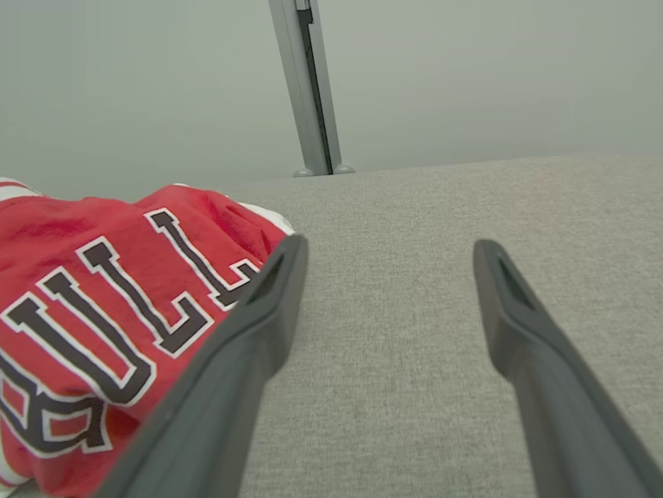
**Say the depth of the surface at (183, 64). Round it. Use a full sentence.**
In this image, the depth of the surface at (183, 64) is roughly 65cm.

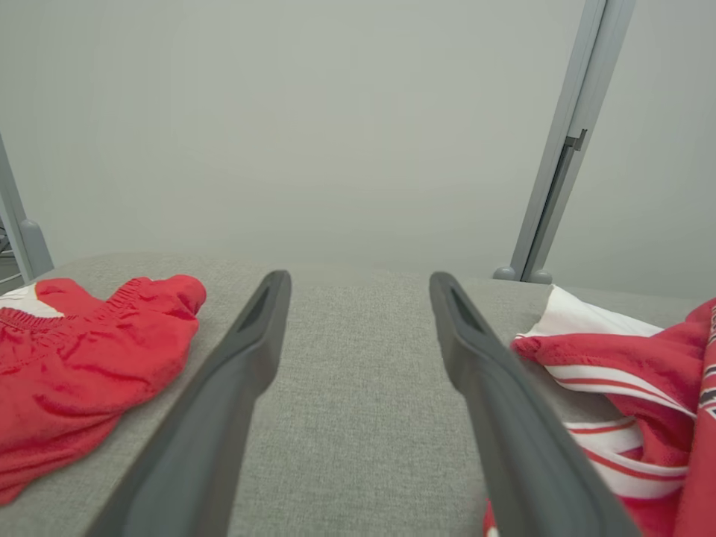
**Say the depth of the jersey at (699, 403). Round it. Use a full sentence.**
In this image, the depth of the jersey at (699, 403) is roughly 19cm.

